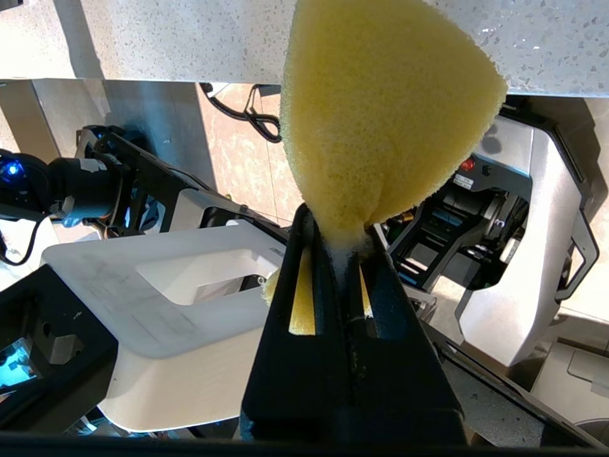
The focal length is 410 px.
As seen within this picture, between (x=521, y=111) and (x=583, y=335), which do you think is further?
(x=583, y=335)

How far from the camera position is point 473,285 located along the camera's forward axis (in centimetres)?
104.5

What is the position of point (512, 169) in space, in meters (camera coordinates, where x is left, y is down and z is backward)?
(-0.412, -0.117, -0.825)

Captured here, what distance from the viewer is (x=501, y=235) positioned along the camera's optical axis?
3.297 ft

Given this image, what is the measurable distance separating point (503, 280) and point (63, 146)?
318.2cm

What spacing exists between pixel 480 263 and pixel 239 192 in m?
1.118

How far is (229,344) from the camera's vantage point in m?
0.267

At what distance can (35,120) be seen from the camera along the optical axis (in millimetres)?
2939

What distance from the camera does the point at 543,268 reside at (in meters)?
0.865

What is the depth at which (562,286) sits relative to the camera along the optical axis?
35.20 inches

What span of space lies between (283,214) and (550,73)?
4.997 feet

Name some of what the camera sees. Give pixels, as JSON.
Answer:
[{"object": "yellow sponge", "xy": [386, 108]}]

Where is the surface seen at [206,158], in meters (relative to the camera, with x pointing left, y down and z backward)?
(0.467, -0.329, -1.926)

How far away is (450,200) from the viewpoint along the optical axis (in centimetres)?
97.8

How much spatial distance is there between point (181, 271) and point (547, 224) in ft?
2.462

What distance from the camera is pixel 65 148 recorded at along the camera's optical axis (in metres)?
2.933

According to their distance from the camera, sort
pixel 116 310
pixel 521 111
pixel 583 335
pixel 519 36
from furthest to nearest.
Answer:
1. pixel 583 335
2. pixel 521 111
3. pixel 116 310
4. pixel 519 36

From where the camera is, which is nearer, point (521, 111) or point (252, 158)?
point (521, 111)
